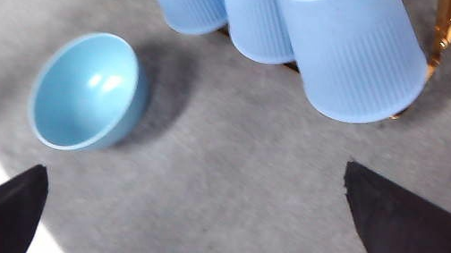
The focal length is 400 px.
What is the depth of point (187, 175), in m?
0.36
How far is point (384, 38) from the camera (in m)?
0.22
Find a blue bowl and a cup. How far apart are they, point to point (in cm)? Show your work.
Blue bowl: pixel (90, 92), depth ≈ 42.8 cm
Cup: pixel (361, 59), depth ≈ 23.0 cm
Difference across the image ≈ 20.7 cm
Depth difference = 42.8 − 23.0 = 19.8 cm
Straight-line distance = √(difference across the image² + depth difference²) = √(20.7² + 19.8²) = 28.6 cm
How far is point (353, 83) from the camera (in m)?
0.24
